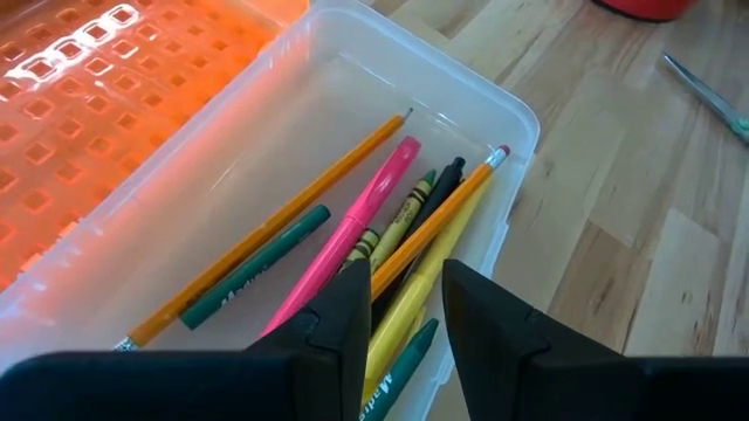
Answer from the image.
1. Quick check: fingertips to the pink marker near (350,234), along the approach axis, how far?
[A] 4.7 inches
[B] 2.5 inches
B
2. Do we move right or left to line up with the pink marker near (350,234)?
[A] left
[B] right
A
